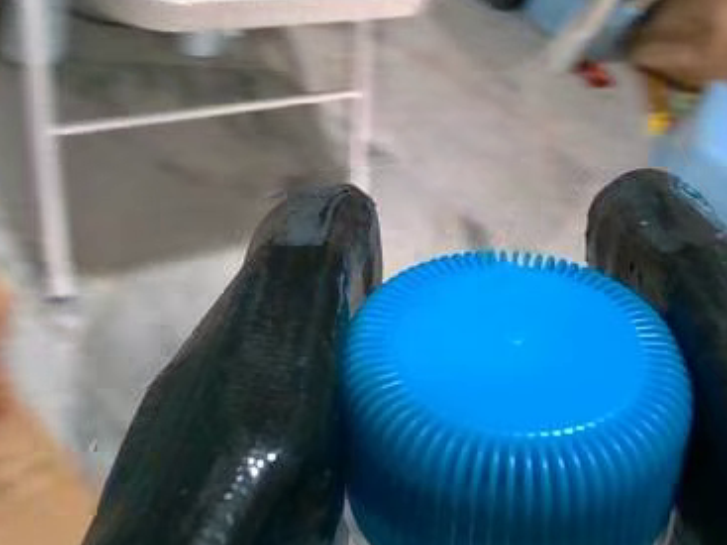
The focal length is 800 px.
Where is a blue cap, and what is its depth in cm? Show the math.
Pixel: (518, 389)
Endpoints: (349, 435), (686, 435)
Apparent size = 686 - 349 = 337 px
True size ≈ 2.7 cm
Depth = focal length × true size / apparent size = 800 × 2.7 / 337 = 6.4 cm
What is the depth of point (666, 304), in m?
0.073
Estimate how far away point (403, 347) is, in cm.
6.7
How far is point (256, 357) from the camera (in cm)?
6.4
